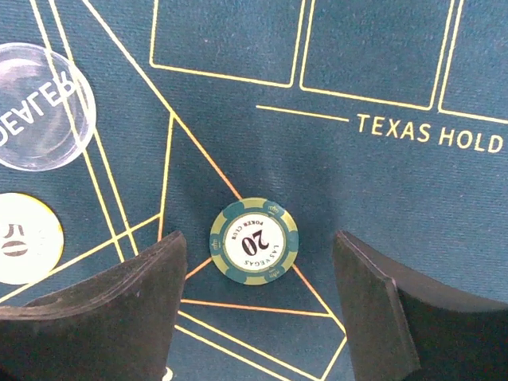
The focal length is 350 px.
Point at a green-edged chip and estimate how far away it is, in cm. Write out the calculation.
Position in the image: (252, 233)
Opposite edges: (210, 241), (298, 241)
Apparent span = 298 − 210 = 88 px
True span ≈ 4.0 cm
Distance from the camera = focal length × true span ÷ apparent span = 350 × 4.0 ÷ 88 = 15.9 cm
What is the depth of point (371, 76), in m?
0.15
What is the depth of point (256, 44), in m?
0.14
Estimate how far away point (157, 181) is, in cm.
15.0
